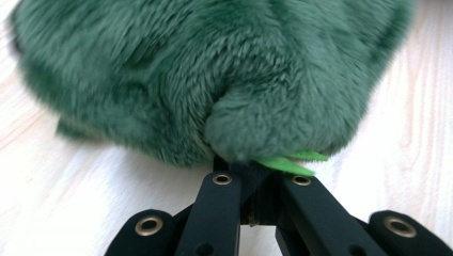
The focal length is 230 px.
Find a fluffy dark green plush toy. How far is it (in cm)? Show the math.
Position in the image: (214, 75)
Edge pixels: (28, 83), (375, 83)
Size in the image = 375 - 28 = 347 px
Real size ≈ 12.1 cm
Distance = focal length · real size / size in the image = 230 · 12.1 / 347 = 8.0 cm
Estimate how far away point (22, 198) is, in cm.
10.3
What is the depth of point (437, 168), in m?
0.129
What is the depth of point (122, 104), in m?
0.079
